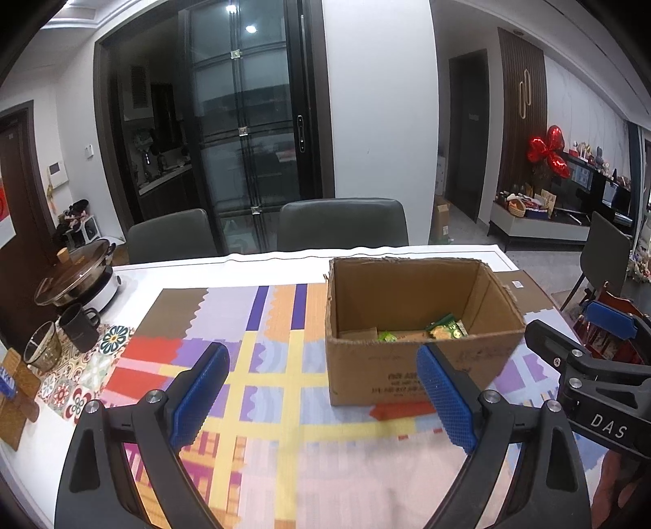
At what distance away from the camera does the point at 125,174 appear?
1309 millimetres

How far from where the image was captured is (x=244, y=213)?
5.121 ft

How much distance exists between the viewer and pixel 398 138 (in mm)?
1156

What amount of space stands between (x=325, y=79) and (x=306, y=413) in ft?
4.451

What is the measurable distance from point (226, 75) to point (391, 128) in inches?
39.10

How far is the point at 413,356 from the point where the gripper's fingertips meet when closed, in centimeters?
14.5

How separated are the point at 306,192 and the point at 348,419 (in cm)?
133.7

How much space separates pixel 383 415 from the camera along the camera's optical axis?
30.1 centimetres

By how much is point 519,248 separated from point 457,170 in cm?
149.8

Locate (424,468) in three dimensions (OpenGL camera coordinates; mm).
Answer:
(128, -241, -227)

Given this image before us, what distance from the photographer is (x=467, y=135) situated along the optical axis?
2428mm

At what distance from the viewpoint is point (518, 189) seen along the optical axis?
184.9cm

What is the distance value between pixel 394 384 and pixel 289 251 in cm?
52.3

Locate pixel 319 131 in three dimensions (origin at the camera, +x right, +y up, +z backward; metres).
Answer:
(-0.017, 0.757, -1.145)

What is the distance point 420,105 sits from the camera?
103.4cm

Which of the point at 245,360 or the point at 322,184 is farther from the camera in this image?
the point at 322,184

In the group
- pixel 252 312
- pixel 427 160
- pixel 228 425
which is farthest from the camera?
pixel 427 160

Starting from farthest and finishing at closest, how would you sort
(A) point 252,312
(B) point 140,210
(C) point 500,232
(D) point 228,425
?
(C) point 500,232
(B) point 140,210
(A) point 252,312
(D) point 228,425

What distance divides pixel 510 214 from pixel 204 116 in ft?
8.356

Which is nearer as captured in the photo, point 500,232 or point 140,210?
point 140,210

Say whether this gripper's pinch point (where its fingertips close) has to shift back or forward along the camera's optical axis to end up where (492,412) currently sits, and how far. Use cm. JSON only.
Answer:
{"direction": "back", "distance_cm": 7.1}

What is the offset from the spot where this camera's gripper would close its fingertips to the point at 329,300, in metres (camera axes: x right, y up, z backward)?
(0.008, 0.008, -0.143)

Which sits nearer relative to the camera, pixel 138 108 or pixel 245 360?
pixel 245 360

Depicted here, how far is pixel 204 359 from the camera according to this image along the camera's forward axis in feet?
0.309

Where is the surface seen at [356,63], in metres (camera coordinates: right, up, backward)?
(0.173, 1.080, -0.916)

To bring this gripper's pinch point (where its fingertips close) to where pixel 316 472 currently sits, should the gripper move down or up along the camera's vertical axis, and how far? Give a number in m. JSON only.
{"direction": "down", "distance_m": 0.207}

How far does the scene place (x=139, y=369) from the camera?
1.200ft
